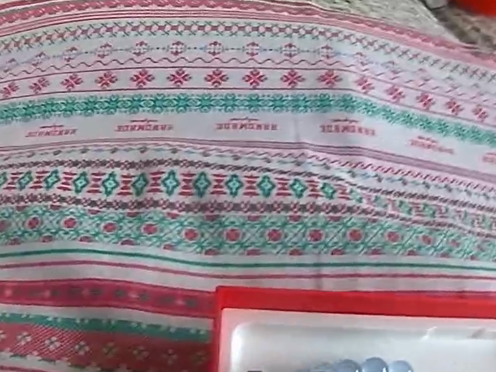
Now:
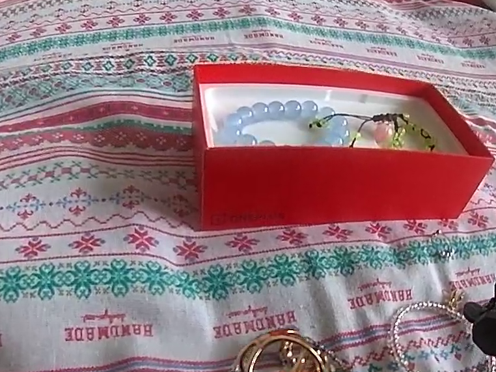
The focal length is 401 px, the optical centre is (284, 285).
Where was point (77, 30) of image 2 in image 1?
[90, 87]
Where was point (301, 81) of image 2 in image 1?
[392, 314]
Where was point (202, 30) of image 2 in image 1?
[261, 109]
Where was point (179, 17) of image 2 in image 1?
[232, 79]
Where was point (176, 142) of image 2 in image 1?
[193, 360]
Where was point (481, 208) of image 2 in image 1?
out of view
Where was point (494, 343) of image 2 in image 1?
moved
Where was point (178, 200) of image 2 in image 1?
out of view
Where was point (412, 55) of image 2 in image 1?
out of view
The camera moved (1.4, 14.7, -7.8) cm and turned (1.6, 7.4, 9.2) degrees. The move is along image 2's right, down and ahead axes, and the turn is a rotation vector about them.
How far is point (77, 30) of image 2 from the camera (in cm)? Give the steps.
Same point in image 1: (90, 87)
Lens distortion: too large to triangulate
Depth by eye ≈ 30.7 cm
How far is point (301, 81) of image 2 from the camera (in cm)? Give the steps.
Same point in image 1: (392, 314)
Lens distortion: too large to triangulate
Depth by eye ≈ 24.3 cm
